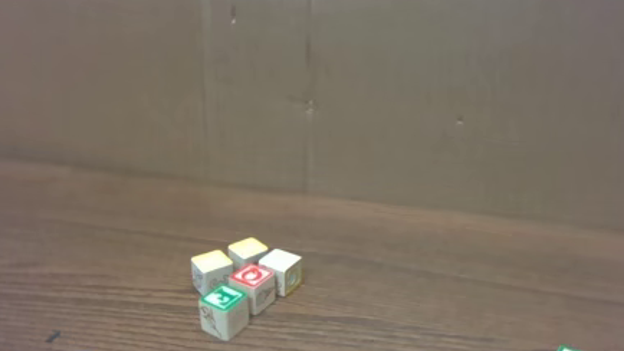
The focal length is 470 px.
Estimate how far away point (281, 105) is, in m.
0.621
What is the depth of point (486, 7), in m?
0.517
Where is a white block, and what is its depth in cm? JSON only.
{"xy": [285, 262], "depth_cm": 43.3}
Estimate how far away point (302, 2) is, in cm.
56.3
